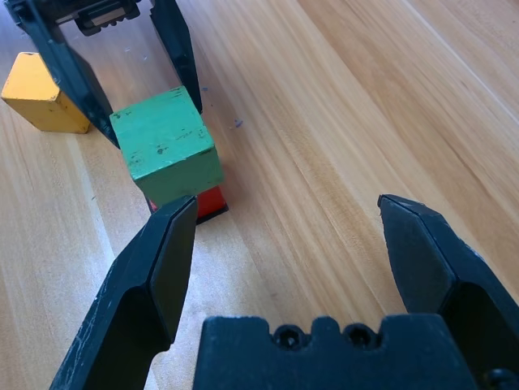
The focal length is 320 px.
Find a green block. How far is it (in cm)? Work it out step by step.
Position in the image: (166, 142)
Edge pixels: (126, 165), (208, 132)
Size in pixels = √((208 - 126)² + (165 - 132)²) = 88 px
Actual size ≈ 3.9 cm
Distance = focal length · actual size / size in pixels = 320 · 3.9 / 88 = 14.2 cm
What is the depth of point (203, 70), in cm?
26.1
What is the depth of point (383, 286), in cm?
19.8
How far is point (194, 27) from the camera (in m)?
0.28
